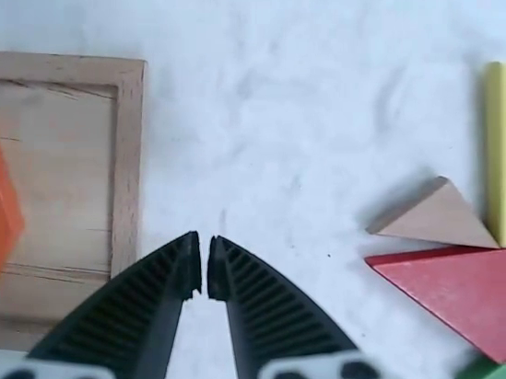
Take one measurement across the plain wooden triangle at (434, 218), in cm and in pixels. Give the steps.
True span ≈ 2.4 cm
Edge pixels: (432, 241), (440, 176)
Span in the image = √((440 - 432)² + (241 - 176)²) = 65 px
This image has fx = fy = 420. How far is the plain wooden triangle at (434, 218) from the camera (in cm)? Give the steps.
Distance from the camera = focal length · true span / span in the image = 420 · 2.4 / 65 = 15.5 cm
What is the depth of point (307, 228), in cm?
16.4
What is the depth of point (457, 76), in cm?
14.9
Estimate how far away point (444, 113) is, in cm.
15.2
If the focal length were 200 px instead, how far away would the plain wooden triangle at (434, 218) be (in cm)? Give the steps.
Distance from the camera = focal length · true span / span in the image = 200 · 2.4 / 65 = 7.4 cm
